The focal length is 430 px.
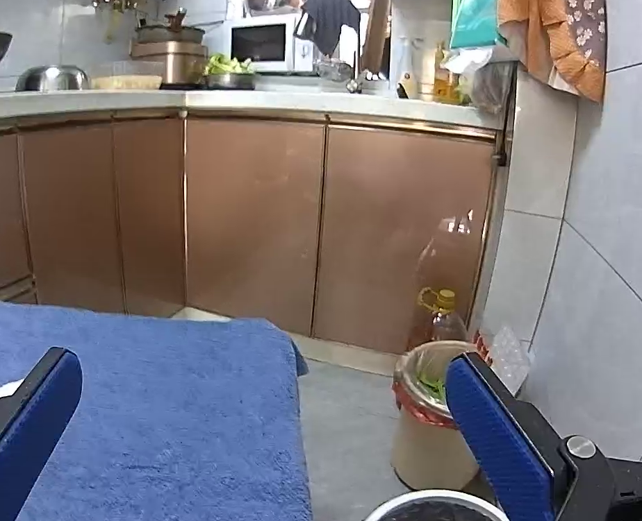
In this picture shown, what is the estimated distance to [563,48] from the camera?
0.620 metres

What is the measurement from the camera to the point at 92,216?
2.998ft

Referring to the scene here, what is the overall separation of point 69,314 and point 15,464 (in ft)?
1.908

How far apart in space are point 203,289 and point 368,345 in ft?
1.832

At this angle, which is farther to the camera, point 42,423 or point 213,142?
point 213,142

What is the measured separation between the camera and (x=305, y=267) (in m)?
1.230

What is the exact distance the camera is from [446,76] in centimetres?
138.5

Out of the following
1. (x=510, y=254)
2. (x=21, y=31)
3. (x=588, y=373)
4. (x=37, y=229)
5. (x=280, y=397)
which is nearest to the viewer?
(x=280, y=397)

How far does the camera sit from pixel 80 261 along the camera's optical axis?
0.900 meters

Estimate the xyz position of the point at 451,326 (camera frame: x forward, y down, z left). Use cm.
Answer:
(106.1, 17.1, -33.8)

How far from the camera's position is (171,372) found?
0.474m

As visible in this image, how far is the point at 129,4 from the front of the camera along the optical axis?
4.662 feet

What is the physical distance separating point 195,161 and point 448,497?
109.7 centimetres

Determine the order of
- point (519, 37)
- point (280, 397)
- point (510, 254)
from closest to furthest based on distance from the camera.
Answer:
point (280, 397), point (519, 37), point (510, 254)

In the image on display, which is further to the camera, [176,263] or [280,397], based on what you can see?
[176,263]

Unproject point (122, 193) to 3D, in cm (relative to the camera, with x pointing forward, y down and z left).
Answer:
(100.5, -16.9, 50.5)

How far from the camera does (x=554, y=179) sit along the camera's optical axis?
80.2 cm

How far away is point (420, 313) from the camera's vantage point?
112.8 centimetres

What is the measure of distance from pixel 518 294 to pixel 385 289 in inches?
15.25

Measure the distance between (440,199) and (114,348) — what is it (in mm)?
844

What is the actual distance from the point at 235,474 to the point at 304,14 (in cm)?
131.6

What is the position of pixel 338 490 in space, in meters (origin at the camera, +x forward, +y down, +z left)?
(0.856, 0.511, -0.051)

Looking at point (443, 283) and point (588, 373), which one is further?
point (443, 283)
